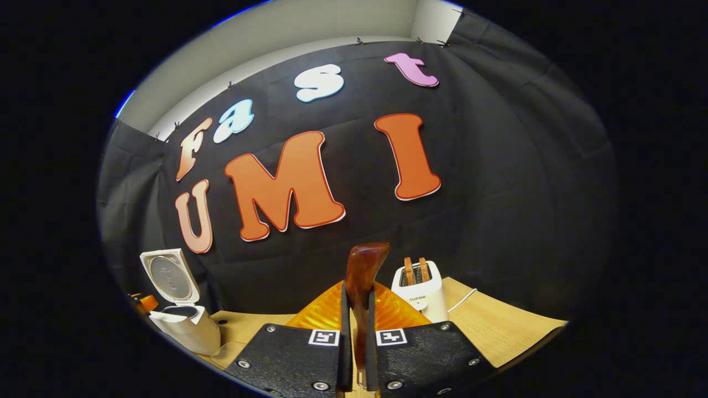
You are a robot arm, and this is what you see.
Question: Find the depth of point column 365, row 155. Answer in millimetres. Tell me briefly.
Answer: The distance between the lens and point column 365, row 155 is 491 millimetres.

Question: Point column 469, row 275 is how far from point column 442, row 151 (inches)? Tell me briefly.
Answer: The real-world distance between point column 442, row 151 and point column 469, row 275 is approximately 20.4 inches.

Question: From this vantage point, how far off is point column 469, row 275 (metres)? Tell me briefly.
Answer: Along the camera's viewing axis, point column 469, row 275 is 0.513 metres out.

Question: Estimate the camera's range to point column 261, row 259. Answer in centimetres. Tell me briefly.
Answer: Point column 261, row 259 appears at a camera distance of 48.9 centimetres.

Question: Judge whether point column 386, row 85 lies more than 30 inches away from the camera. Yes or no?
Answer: no

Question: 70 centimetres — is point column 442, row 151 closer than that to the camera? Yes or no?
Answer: yes

